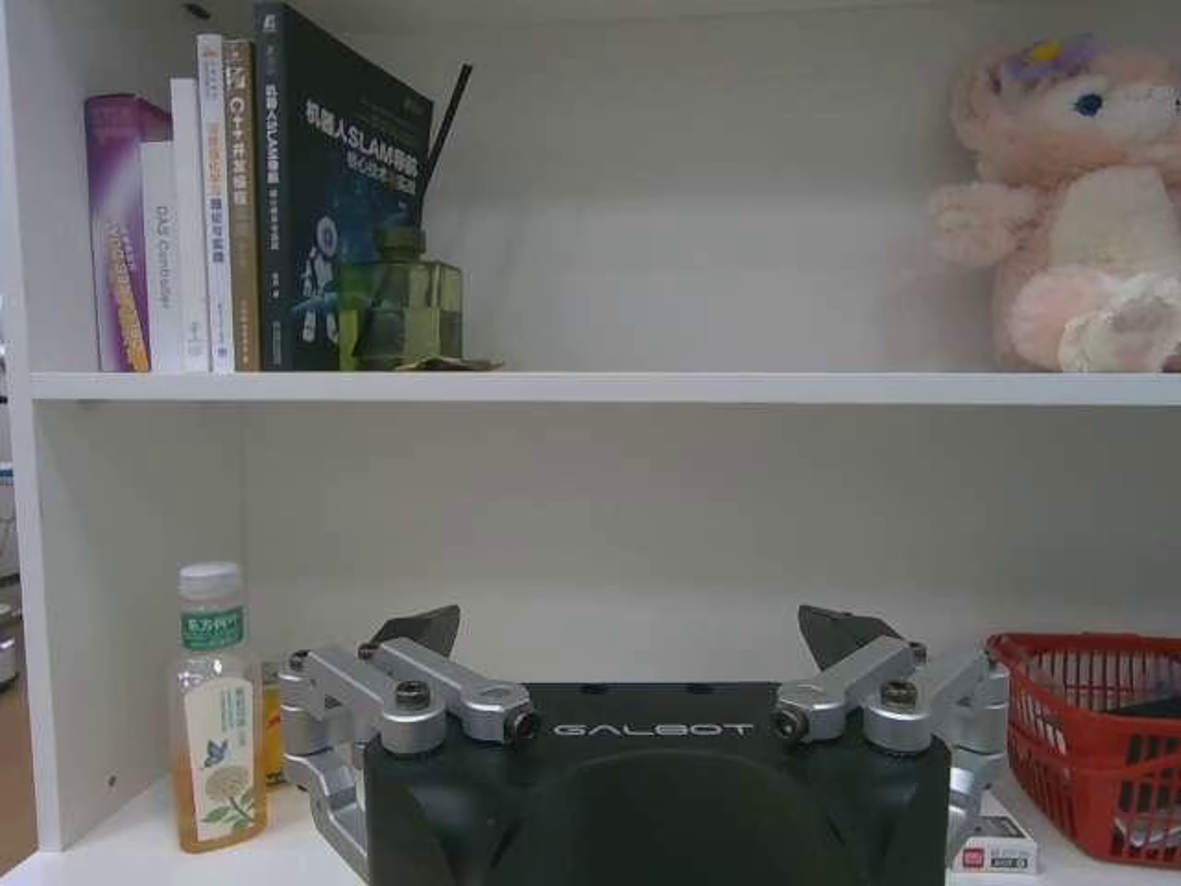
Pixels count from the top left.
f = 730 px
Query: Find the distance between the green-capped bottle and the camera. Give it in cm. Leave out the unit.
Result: 51.9
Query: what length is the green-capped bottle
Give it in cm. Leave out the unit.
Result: 20.9
